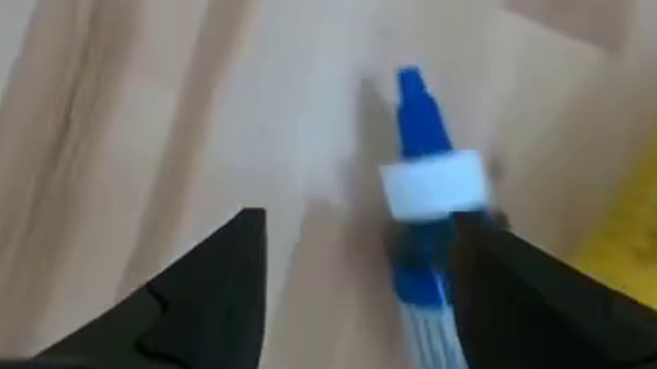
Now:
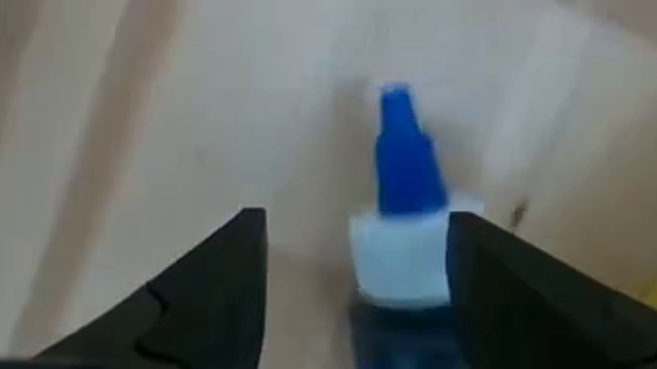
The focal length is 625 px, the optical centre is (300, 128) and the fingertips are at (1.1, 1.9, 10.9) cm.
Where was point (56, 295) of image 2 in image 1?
[152, 255]
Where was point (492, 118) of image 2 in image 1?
[473, 94]
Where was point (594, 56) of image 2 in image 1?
[539, 48]
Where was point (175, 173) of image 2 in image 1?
[243, 147]
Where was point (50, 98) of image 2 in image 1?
[147, 94]
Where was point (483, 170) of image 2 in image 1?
[469, 134]
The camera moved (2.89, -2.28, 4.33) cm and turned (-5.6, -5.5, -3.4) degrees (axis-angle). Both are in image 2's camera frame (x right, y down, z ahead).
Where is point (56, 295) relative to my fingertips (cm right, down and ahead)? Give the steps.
Same point in image 1: (152, 255)
Lens distortion: small
With the camera's turn undone = (152, 255) rotated by (5.6, 5.5, 3.4) degrees = (211, 184)
Disparity in x = 211 - 56 = 155 px
Pixels from centre = 211 - 300 = -89 px
Depth = (focal length * move right - pixels from centre * move ahead) / disparity = (625 * 2.89 - (-89) * 4.33) / 155 = (1806.25 - (-385.37)) / 155 = 2191.62 / 155 = 14.1 cm
Right of the camera = (x - centre x) * depth / focal length = (56 - 300) * 14.1 / 625 = -5.5 cm
Down from the camera = (y - centre y) * depth / focal length = (295 - 128) * 14.1 / 625 = 3.8 cm
From the fingertips = (right, down, depth) - fingertips = (-5.5, 3.8, 14.1) - (1.1, 1.9, 10.9) = (-6.6, 1.9, 3.2) cm
Would the fingertips close on that exact spot? no
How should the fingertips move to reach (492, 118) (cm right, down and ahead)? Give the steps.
Same point in image 1: (473, 94)
Lens distortion: small
With the camera's turn undone = (473, 94) rotated by (5.6, 5.5, 3.4) degrees = (545, 43)
Disparity in y = 43 - 118 = -75 px
Pixels from centre = 43 - 128 = -85 px
Depth = (focal length * move down - pixels from centre * move ahead) / disparity = (625 * (-2.28) - (-85) * 4.33) / (-75) = (-1425 - (-368.05)) / (-75) = -1056.95 / (-75) = 14.1 cm
Right of the camera = (x - centre x) * depth / focal length = (492 - 300) * 14.1 / 625 = 4.3 cm
Down from the camera = (y - centre y) * depth / focal length = (118 - 128) * 14.1 / 625 = -0.2 cm
From the fingertips = (right, down, depth) - fingertips = (4.3, -0.2, 14.1) - (1.1, 1.9, 10.9) = (3.2, -2.1, 3.2) cm
Would the fingertips close on that exact spot? no
